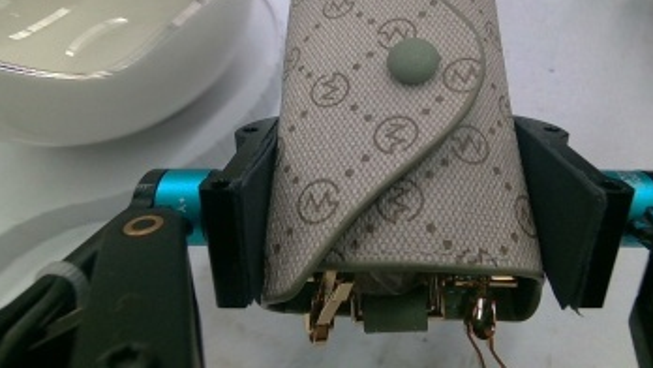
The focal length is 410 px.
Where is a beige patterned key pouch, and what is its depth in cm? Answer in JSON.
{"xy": [400, 213], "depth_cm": 6.8}
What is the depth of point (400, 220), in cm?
6.8
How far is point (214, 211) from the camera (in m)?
0.07
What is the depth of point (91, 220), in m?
0.17
